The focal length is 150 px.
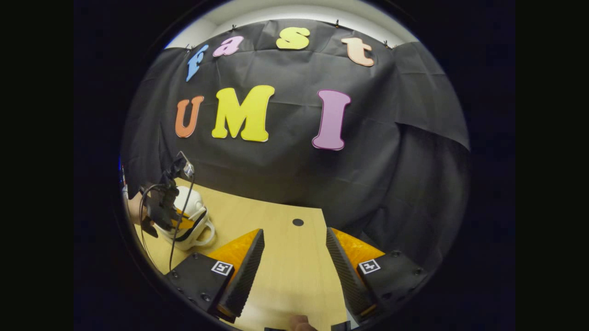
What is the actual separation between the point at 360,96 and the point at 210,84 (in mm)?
800

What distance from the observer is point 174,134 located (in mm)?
663

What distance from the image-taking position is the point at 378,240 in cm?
75.6

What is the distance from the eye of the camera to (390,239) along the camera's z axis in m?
0.67

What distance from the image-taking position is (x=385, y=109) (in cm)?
60.7

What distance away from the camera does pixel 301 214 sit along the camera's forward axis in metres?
0.73

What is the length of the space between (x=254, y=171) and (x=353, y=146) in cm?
49.9

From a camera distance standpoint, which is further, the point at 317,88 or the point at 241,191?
the point at 241,191

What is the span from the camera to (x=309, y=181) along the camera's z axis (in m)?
0.73

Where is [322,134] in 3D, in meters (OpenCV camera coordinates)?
(0.138, -0.226, 0.627)

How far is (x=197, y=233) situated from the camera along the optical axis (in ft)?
1.37

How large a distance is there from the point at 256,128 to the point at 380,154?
640mm

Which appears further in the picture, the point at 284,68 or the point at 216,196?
the point at 216,196

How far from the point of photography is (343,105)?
57.9 cm

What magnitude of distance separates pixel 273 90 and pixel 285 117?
0.17 m

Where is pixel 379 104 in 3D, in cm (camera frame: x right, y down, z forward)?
(45.9, -44.1, 59.7)

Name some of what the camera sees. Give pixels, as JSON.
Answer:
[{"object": "suitcase", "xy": [193, 230]}]
